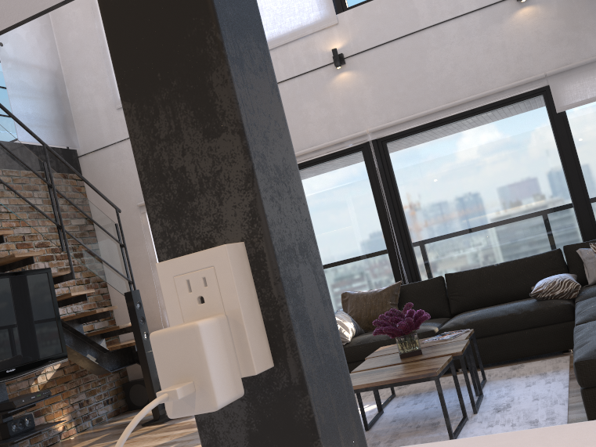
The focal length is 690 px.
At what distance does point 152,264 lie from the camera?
747 centimetres

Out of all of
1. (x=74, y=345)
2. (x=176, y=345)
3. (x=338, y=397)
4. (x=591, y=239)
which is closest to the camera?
(x=176, y=345)

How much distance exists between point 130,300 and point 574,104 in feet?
13.8

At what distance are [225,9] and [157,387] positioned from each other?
6045mm

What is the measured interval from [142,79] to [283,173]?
0.14 m

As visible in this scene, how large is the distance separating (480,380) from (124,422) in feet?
12.0

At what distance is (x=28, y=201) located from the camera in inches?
216

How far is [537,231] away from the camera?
6094mm

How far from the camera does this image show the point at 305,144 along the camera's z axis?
6.79 m

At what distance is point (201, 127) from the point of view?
533mm

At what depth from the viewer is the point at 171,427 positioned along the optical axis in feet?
18.9

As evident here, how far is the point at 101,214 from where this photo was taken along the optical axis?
6.35 m

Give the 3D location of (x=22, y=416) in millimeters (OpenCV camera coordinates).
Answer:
(-1999, 1403, 5001)

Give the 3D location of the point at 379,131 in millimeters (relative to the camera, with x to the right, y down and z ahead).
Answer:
(760, -862, 6504)

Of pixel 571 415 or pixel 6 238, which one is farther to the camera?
pixel 6 238

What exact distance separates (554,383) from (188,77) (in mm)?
3997

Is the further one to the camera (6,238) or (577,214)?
(6,238)

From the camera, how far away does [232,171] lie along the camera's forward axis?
524 mm

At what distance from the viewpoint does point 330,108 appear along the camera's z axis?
6687mm

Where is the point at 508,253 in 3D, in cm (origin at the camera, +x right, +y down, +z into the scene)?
(187, 27, 619)

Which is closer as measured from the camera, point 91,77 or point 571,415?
point 571,415

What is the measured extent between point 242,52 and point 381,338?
194 inches

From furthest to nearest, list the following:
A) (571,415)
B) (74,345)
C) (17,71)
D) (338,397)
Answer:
(17,71) > (74,345) > (571,415) > (338,397)
